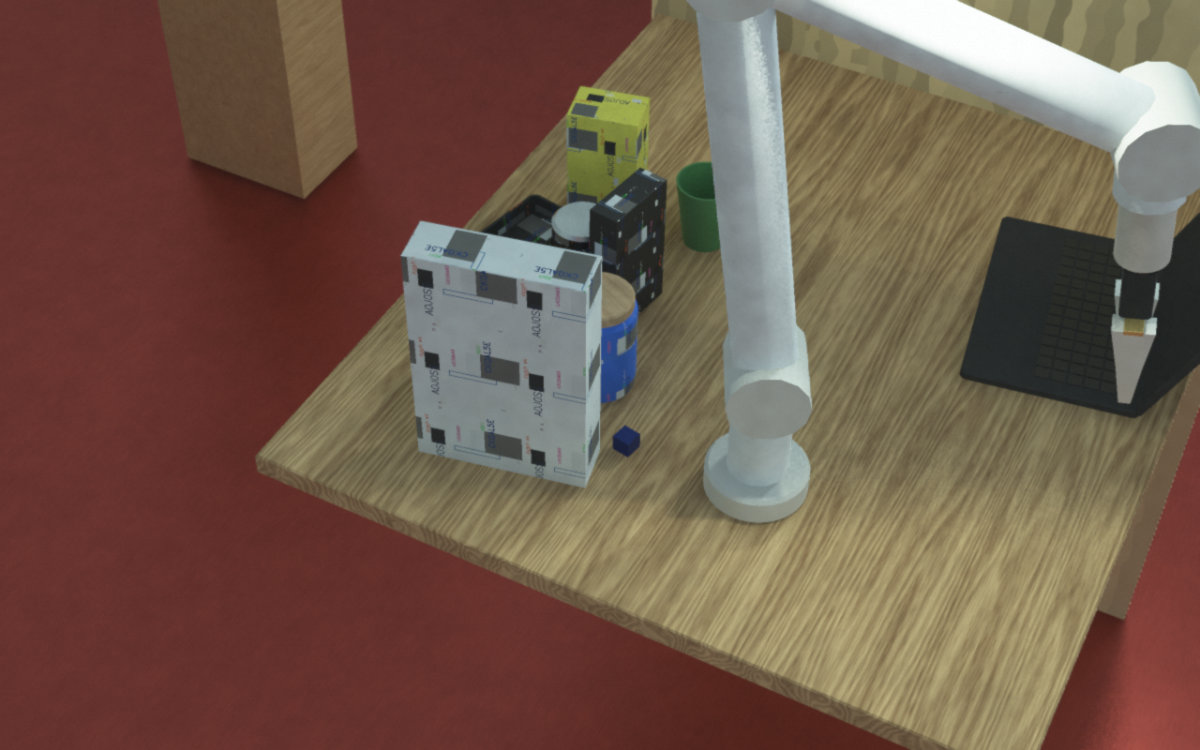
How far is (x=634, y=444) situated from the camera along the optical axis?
6.458 feet

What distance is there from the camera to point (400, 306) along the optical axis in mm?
2148

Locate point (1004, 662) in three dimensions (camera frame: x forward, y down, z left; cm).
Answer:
(177.6, 29.0, -40.8)

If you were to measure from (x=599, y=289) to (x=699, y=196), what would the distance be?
47.7 centimetres

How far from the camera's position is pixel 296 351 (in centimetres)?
340.0

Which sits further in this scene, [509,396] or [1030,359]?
[1030,359]

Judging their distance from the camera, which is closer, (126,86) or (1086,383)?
(1086,383)

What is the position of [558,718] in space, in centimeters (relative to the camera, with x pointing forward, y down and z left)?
(280.4, 54.7, 6.6)

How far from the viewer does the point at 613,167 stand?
2198mm

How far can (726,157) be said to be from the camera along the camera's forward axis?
5.232ft

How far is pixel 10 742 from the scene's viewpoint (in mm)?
2762

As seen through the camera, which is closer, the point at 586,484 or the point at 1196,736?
the point at 586,484

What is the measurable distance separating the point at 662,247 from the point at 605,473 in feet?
1.030

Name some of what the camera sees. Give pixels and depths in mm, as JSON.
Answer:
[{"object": "box", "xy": [504, 352], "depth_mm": 1826}]

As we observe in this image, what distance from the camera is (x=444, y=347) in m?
1.846

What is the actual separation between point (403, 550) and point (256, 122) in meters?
1.084

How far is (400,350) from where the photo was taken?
2092 mm

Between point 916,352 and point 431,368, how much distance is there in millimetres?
598
